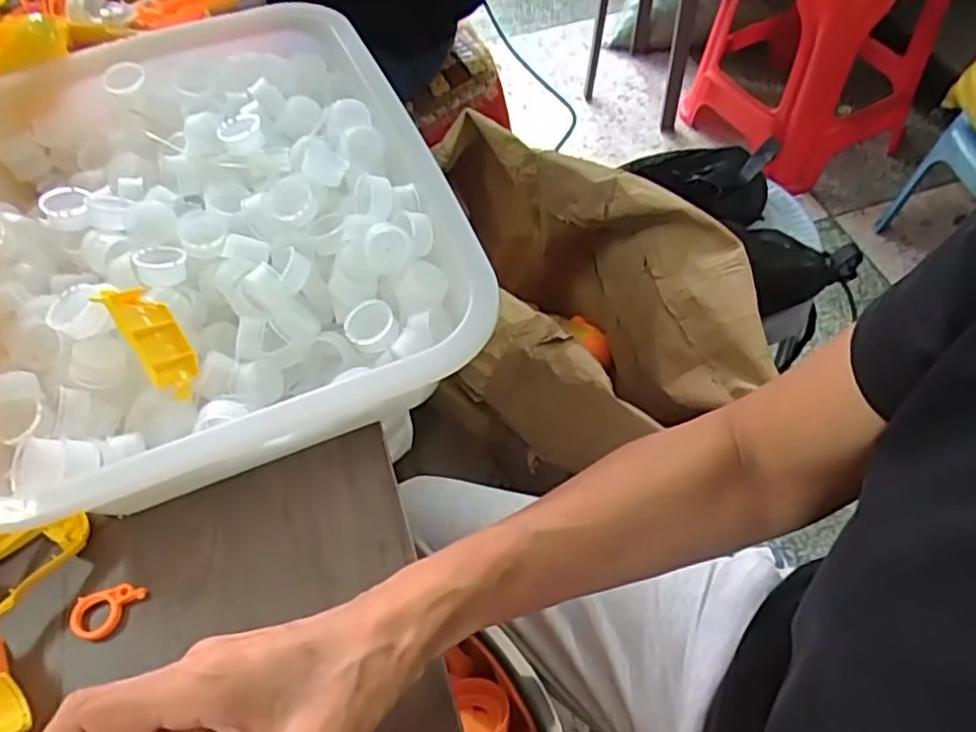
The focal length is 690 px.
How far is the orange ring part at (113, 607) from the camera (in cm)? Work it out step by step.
Opposite edges: (128, 583), (77, 637)
Actual size ≈ 4.0 cm
Apparent size = sqrt((128 - 77)^2 + (637 - 583)^2) = 74 px
Distance from the camera = focal length * actual size / apparent size = 690 * 4.0 / 74 = 37.3 cm
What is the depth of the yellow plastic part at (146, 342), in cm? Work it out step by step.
Opposite edges: (111, 288), (190, 399)
Actual size ≈ 7.8 cm
Apparent size = sqrt((190 - 111)^2 + (399 - 288)^2) = 136 px
Distance from the camera = focal length * actual size / apparent size = 690 * 7.8 / 136 = 39.6 cm
